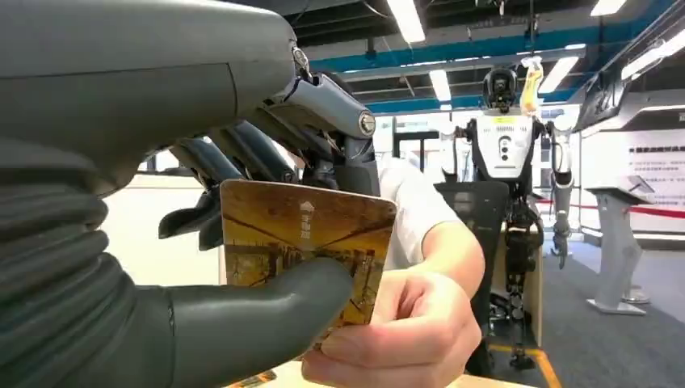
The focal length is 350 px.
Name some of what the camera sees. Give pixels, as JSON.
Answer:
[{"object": "card", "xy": [303, 243]}]

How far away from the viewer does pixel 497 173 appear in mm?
1664

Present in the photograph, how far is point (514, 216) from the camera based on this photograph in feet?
5.86

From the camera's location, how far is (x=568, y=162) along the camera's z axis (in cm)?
163.0

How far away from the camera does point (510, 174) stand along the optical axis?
5.426 feet

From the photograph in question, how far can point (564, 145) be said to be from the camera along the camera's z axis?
5.369ft

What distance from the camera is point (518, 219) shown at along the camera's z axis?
178.0 cm

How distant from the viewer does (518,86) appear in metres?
1.74
